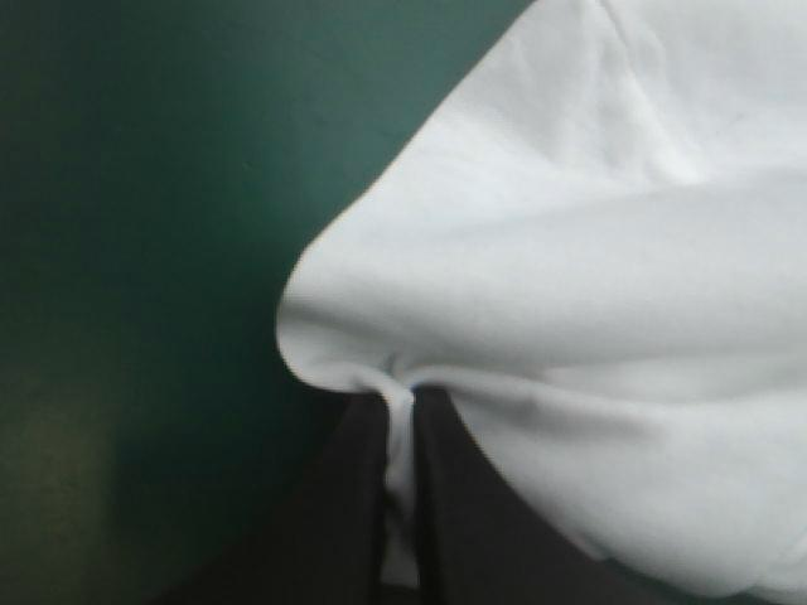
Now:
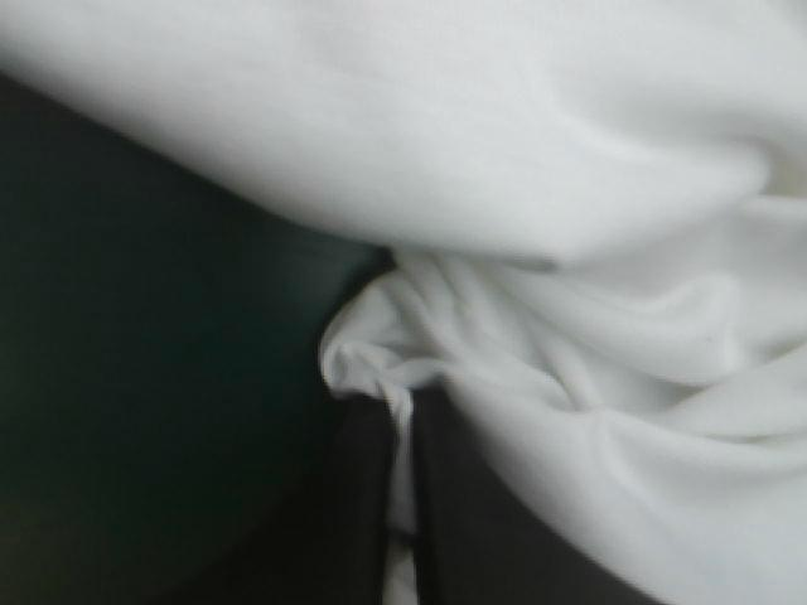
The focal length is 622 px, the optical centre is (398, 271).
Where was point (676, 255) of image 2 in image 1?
out of view
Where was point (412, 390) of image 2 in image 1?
moved
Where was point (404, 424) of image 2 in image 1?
moved
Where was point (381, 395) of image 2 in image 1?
moved
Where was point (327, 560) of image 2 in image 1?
on the gripper
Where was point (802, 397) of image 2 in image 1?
out of view
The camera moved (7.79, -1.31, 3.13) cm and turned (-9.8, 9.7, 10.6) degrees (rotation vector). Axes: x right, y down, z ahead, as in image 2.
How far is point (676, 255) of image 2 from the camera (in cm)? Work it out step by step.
In image 1: out of view, so can't triangulate
Estimated depth ≈ 11.7 cm
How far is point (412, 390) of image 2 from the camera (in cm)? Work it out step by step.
In image 1: it moved, so can't triangulate
Estimated depth ≈ 11.2 cm
